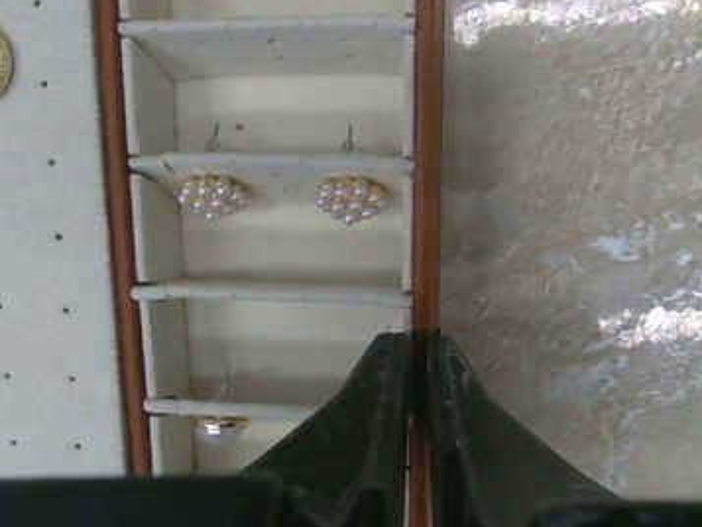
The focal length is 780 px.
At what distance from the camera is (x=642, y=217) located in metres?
0.154

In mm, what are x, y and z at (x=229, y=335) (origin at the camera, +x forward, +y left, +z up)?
(181, 28, -16)

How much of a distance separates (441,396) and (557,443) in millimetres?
72

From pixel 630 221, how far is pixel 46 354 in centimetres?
12.6

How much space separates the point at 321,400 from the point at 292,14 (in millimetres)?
84

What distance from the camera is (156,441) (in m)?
0.170

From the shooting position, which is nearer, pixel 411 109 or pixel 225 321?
pixel 411 109

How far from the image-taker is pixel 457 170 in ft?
0.523

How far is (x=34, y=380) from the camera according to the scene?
0.172 meters

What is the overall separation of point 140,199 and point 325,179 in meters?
0.037

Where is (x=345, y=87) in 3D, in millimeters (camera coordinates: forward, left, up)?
(160, 1, 36)

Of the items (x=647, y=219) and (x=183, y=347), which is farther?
(x=183, y=347)

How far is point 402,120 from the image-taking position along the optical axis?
0.157 meters

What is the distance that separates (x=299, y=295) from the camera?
0.542ft

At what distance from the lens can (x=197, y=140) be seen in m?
0.169

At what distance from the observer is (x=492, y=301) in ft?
0.538

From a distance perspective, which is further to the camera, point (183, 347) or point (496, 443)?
point (183, 347)

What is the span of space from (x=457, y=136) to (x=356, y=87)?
0.075 ft

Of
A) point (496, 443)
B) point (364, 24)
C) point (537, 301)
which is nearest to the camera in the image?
point (496, 443)

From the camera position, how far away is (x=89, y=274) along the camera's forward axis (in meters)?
0.165

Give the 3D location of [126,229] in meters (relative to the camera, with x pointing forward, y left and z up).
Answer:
(0.161, 0.045, 0.007)

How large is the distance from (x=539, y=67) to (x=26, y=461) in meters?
0.138

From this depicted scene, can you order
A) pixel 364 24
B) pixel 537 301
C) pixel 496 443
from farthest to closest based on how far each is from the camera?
pixel 537 301
pixel 364 24
pixel 496 443
